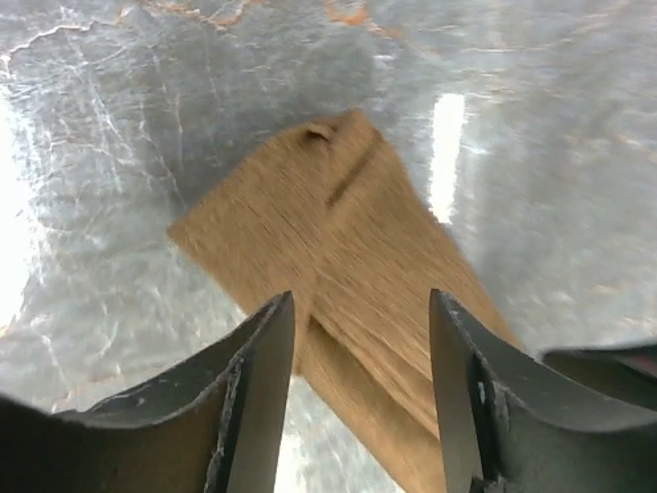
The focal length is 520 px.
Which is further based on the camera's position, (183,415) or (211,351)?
(211,351)

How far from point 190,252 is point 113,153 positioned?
4.4 centimetres

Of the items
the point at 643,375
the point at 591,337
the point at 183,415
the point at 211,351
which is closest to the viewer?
the point at 183,415

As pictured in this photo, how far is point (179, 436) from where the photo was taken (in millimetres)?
62

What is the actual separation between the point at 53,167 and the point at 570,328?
0.268 meters

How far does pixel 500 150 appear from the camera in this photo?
23.8 centimetres

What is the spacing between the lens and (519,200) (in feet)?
0.822

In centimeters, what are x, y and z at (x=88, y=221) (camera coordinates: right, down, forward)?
(-8.3, -0.9, 18.5)

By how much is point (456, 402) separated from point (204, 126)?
0.132 meters

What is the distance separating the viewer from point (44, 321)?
190 mm

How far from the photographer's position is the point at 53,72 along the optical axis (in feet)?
0.553

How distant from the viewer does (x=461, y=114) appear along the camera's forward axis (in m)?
0.225

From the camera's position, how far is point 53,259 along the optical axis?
18.5 centimetres

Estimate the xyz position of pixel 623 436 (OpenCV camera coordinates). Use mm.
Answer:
(24, 15, 40)

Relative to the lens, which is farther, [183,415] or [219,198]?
[219,198]

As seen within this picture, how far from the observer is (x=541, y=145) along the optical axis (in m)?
0.245

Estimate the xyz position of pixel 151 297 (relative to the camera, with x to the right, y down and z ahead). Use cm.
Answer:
(-6.6, 1.9, 20.1)

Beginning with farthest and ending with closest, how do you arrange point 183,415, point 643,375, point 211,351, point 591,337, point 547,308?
point 591,337
point 547,308
point 643,375
point 211,351
point 183,415

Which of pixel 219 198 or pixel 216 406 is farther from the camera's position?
pixel 219 198

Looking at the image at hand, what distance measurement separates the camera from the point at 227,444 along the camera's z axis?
8.2 cm

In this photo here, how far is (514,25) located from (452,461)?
7.44 inches

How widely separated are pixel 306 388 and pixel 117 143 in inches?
5.15

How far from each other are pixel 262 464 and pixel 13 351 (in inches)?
4.96
